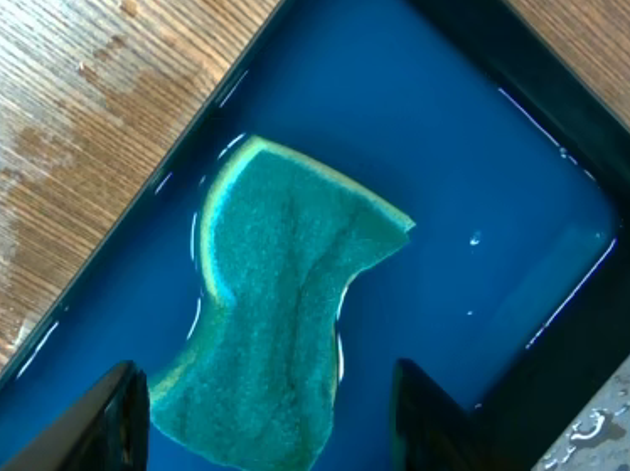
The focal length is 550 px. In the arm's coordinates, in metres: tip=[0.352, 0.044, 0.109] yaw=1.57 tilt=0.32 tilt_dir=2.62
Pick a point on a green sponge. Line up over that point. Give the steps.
Green sponge: pixel (295, 229)
Spot straight below the gripper: (220, 246)
Error right in the image ~ 0.026 m
Error up in the image ~ 0.006 m
Image right, in the arm's axes = (cos(yaw), sin(yaw)) = (cos(1.57), sin(1.57)) = (0.001, 1.000)
Image up, in the arm's axes = (-sin(yaw), cos(yaw)) = (-1.000, 0.001)
Move = error right * image right + error up * image up = 0.026 * (0.001, 1.000) + 0.006 * (-1.000, 0.001) = (-0.006, 0.026) m
Target = tip + move = (0.352, 0.044) + (-0.006, 0.026) = (0.346, 0.070) m
Length of the move = sqrt((-0.006)**2 + 0.026**2) = 0.027 m
Lined up before the move (within 0.02 m)? 0.027 >= 0.02, so no
